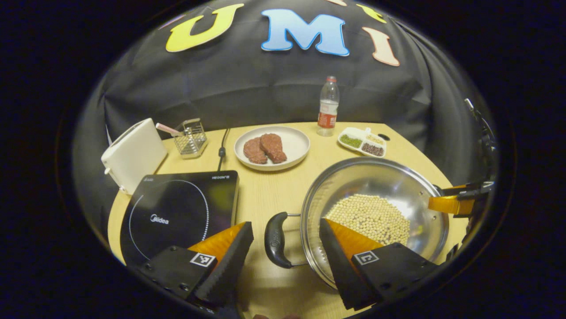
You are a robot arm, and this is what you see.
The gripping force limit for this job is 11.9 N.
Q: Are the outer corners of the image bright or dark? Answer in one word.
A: Dark
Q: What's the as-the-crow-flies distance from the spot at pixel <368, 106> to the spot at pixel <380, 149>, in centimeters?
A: ~31 centimeters
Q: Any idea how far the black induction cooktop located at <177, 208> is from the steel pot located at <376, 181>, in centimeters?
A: ~37 centimeters
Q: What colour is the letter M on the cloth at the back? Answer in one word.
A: Blue
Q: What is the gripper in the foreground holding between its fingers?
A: The gripper is not holding anything between its fingers.
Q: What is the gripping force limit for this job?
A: The gripping force limit is 11.9 N.
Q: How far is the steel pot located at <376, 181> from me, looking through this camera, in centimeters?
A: ~24 centimeters
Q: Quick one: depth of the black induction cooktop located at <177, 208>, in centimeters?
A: ~18 centimeters
